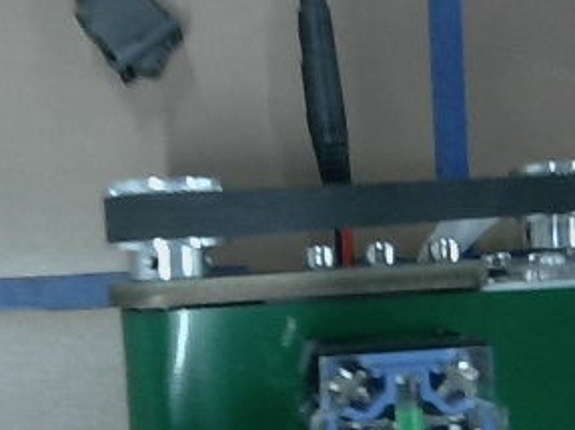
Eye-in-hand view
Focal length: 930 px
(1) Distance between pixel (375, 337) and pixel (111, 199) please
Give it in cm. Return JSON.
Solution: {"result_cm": 6.3}
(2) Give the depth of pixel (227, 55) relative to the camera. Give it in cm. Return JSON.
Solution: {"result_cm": 26.7}
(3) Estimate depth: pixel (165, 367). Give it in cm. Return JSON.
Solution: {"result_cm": 19.5}
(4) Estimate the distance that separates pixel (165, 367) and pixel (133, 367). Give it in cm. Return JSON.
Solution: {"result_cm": 0.8}
